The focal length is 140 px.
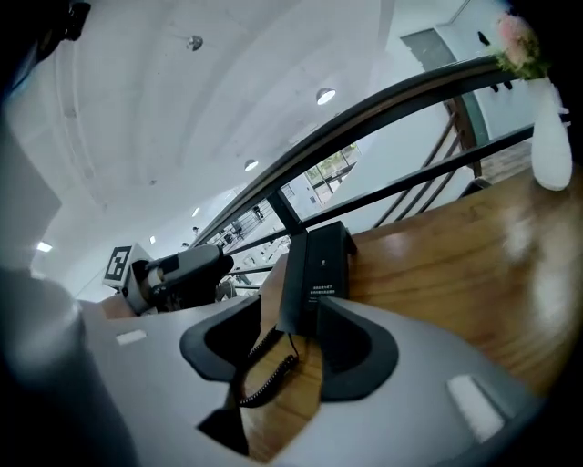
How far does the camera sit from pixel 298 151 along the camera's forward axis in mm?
464

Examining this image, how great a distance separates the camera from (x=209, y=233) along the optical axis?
108.1 centimetres

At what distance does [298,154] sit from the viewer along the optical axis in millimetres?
470

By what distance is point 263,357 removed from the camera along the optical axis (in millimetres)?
251

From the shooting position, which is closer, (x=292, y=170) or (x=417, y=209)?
(x=292, y=170)

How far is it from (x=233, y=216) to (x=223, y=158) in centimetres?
512.4

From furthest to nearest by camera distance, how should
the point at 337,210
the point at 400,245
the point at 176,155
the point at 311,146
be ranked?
the point at 176,155 → the point at 337,210 → the point at 311,146 → the point at 400,245

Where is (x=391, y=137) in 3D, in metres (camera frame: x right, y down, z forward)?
(1.365, -1.278, 1.399)

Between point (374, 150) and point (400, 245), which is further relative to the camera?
point (374, 150)

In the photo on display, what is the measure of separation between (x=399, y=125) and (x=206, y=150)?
17.335 feet

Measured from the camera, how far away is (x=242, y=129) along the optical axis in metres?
4.339

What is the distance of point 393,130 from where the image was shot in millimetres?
1363

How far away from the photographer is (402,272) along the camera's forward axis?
24.2 cm

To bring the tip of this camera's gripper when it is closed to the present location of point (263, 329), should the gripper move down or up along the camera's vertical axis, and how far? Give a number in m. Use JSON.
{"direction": "down", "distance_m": 0.215}

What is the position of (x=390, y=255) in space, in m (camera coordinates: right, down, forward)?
(0.251, 0.060, 0.299)

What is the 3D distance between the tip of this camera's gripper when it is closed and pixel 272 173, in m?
0.545

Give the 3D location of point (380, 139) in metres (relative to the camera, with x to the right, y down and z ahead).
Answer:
(1.240, -1.276, 1.489)

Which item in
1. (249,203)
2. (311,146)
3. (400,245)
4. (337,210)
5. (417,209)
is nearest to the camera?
(400,245)

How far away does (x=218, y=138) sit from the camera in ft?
12.946

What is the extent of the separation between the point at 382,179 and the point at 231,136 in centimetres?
512.1

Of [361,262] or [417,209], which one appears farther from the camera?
[417,209]

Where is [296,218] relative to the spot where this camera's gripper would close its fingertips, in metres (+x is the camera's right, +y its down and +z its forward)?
(0.036, -0.116, 0.538)

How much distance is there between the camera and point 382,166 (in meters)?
1.587

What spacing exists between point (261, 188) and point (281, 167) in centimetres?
14.4

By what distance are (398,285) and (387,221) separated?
1.809 m

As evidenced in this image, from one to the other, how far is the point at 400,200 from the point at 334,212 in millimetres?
1629

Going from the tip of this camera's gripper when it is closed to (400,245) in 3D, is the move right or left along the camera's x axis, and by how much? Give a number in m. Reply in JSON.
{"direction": "right", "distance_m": 0.292}
